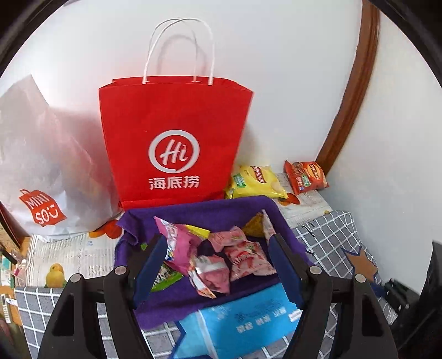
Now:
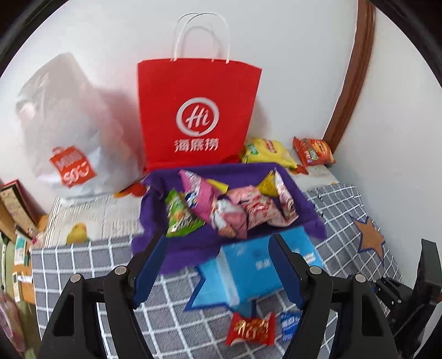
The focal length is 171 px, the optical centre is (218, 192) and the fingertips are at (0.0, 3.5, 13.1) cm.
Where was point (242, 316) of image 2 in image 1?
out of view
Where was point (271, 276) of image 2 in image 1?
[254, 338]
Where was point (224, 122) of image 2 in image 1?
[205, 156]
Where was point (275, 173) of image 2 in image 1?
[262, 215]
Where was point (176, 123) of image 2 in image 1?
[149, 159]
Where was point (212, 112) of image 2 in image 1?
[191, 146]
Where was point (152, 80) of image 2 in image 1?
[119, 110]
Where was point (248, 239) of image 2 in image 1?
[231, 295]
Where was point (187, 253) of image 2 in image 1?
[165, 311]
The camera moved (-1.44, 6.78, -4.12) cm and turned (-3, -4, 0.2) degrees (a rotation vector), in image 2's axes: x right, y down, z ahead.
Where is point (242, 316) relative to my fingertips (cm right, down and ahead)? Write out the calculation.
In image 1: out of view, so can't triangulate
Estimated depth ≈ 20.5 cm
Right of the camera ≈ 3.6 cm
Down from the camera ≈ 18.8 cm
Offset = (right, down, depth) - fingertips = (3.6, 18.8, 20.5) - (0.0, 3.5, 13.1) = (3.6, 15.3, 7.4) cm
Would the fingertips close on that exact spot? no
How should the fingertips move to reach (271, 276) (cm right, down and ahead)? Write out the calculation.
In image 1: (254, 338)
Lens distortion: too large to triangulate
Estimated depth ≈ 20.5 cm
Right of the camera ≈ 7.4 cm
Down from the camera ≈ 11.6 cm
Offset = (right, down, depth) - fingertips = (7.4, 11.6, 20.5) - (0.0, 3.5, 13.1) = (7.4, 8.1, 7.4) cm
Would the fingertips close on that exact spot? no
